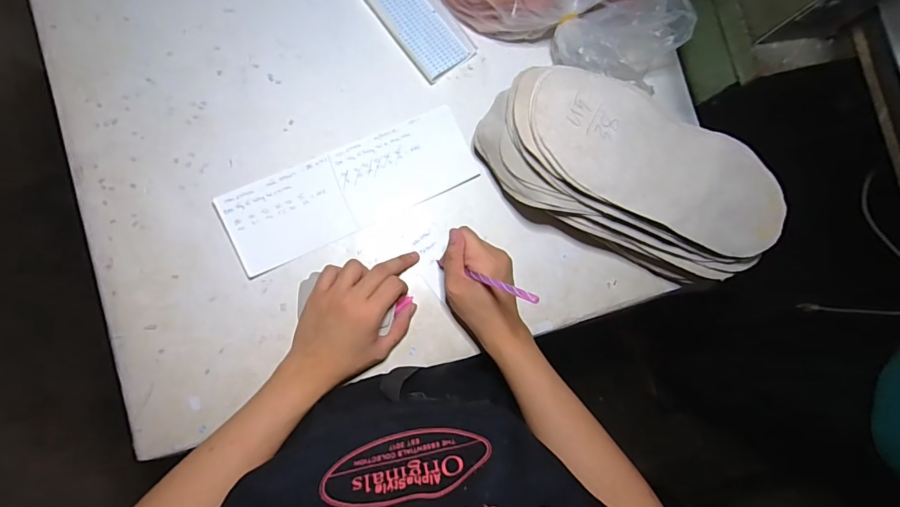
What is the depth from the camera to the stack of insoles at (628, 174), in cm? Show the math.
Edges: (495, 97), (775, 243)
Real size across the line of sight ≈ 36.1 cm
Size in pixels = √((775 − 495)² + (243 − 97)²) = 316 px
Focal length ≈ 430 px
Distance from the camera = focal length × real size / size in pixels = 430 × 36.1 / 316 = 49.1 cm
